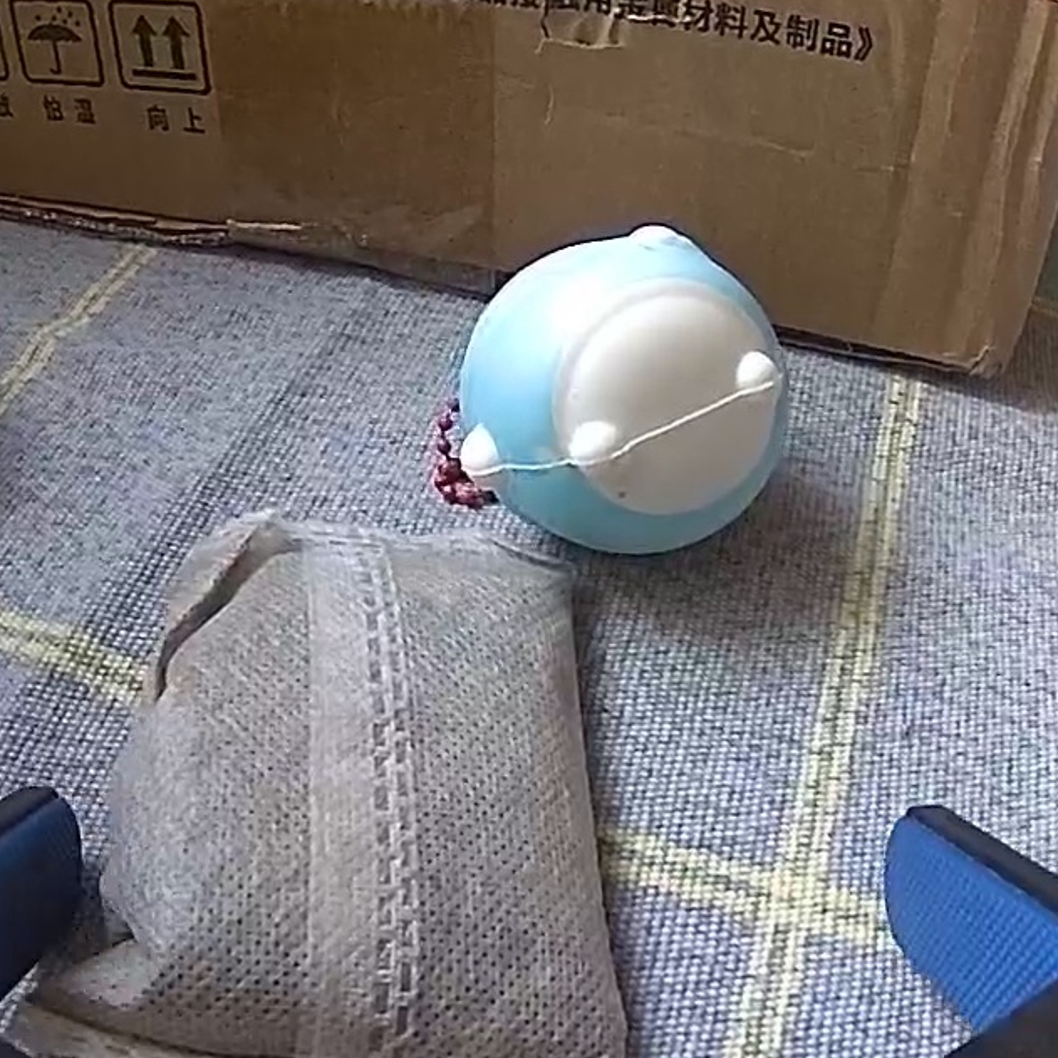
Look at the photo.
Would you mind estimating how wide the blue-and-white plush toy is?
1) 4.6 cm
2) 2.3 cm
1
Please determine how far apart the grey fabric pouch at <356, 879> and the blue-and-white plush toy at <626, 388> are.
1) 14.3 cm
2) 7.1 cm
2
